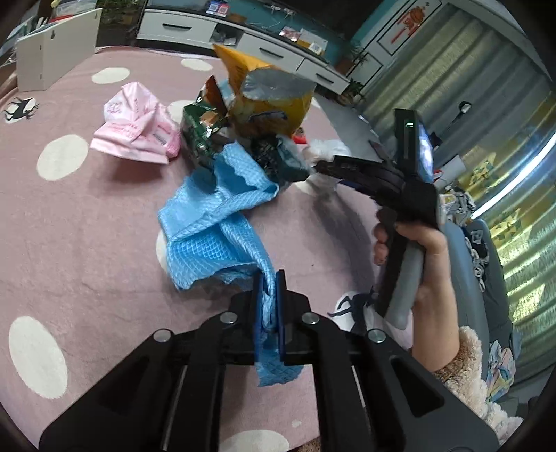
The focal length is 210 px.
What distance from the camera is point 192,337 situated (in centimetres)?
7.0

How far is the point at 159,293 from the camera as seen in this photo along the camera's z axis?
14.3 cm

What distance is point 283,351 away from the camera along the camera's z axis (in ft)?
0.218

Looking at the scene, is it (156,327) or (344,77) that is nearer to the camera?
(156,327)

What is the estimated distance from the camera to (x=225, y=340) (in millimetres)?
69

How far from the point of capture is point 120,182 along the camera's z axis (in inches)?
6.52

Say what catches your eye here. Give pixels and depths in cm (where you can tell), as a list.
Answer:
- pink dotted mat [70, 226]
- white box [55, 48]
- yellow snack bag [271, 101]: 15.6 cm
- green wrapper [202, 128]: 17.8 cm
- blue waffle cloth [215, 222]: 14.7 cm
- pink bag [139, 128]: 14.1 cm

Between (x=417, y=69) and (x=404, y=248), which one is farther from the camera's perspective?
(x=417, y=69)

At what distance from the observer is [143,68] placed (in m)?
0.265

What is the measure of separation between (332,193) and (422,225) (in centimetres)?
17.1

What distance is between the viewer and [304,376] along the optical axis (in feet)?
0.529

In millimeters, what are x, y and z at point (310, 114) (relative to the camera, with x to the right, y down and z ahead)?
(95, -253, 444)

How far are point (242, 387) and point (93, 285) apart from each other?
0.142m

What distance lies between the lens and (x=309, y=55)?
1467mm

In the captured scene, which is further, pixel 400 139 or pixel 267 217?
pixel 267 217

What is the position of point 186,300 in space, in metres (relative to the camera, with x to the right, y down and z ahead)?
(-0.066, 0.060, 0.152)

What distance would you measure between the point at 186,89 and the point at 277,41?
5.456 feet

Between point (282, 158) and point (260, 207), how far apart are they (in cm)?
7.0
